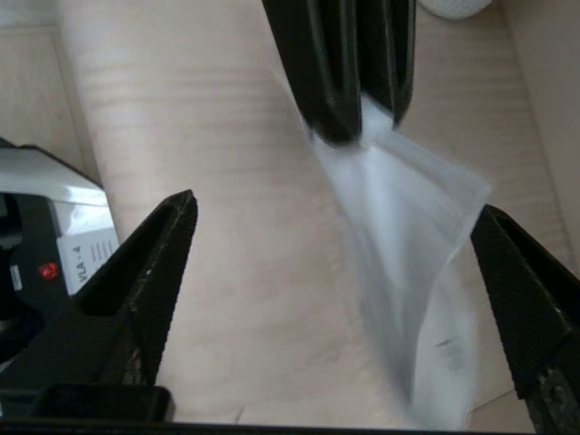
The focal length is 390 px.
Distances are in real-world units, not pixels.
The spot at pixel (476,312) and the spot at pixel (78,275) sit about 68.3 cm from each other.
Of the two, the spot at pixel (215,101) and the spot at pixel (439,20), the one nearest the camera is the spot at pixel (215,101).
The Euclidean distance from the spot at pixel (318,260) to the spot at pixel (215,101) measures 13.2 cm.
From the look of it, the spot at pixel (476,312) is 29.4 cm from the camera.
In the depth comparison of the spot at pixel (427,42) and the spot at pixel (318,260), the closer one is the spot at pixel (318,260).
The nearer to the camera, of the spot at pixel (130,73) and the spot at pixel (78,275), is the spot at pixel (130,73).
